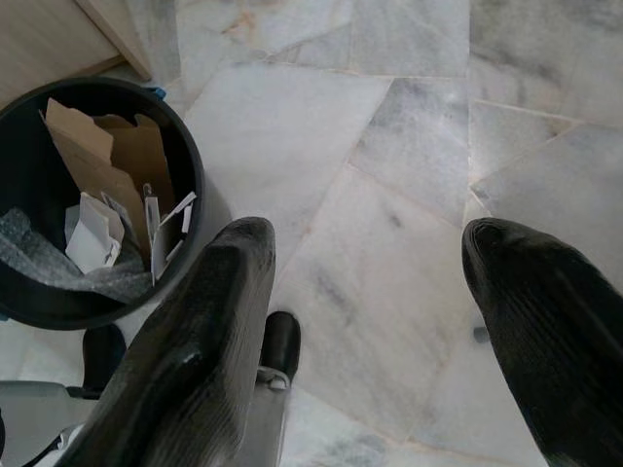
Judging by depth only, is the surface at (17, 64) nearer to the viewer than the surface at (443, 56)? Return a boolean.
True
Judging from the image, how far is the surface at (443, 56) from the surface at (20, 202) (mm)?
736 mm.
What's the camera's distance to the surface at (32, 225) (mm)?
548 mm.
